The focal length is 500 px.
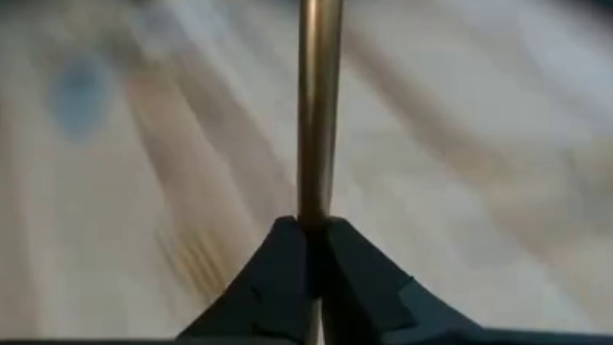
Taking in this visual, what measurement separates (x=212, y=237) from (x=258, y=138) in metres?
0.091

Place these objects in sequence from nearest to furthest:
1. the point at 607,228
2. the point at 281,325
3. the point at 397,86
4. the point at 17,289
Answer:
the point at 281,325, the point at 17,289, the point at 607,228, the point at 397,86

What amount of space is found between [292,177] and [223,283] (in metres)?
0.090

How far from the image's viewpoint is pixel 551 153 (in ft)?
1.170

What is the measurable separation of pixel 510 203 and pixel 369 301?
28.1 centimetres

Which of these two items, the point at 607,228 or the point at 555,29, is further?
the point at 555,29

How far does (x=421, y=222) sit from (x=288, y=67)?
18.1 centimetres

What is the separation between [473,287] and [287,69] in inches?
9.02

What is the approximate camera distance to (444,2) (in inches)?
19.38

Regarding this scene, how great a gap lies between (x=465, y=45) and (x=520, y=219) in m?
0.188

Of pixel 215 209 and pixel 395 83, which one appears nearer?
pixel 215 209

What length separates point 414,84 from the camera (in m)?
0.406

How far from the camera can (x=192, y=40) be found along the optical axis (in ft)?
1.471

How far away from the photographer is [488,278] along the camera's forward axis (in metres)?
0.289

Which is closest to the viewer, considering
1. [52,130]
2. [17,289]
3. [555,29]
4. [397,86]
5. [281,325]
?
[281,325]

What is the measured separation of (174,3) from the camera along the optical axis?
493mm

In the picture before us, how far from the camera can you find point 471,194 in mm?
330

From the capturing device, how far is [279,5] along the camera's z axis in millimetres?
490

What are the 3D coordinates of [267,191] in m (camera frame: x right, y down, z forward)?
(-0.027, 0.013, 0.330)

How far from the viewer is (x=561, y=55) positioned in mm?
433

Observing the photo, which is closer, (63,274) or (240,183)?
(63,274)

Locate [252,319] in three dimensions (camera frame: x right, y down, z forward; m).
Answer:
(-0.007, 0.019, 0.064)

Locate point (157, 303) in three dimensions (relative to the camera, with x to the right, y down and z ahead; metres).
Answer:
(-0.084, 0.073, 0.274)
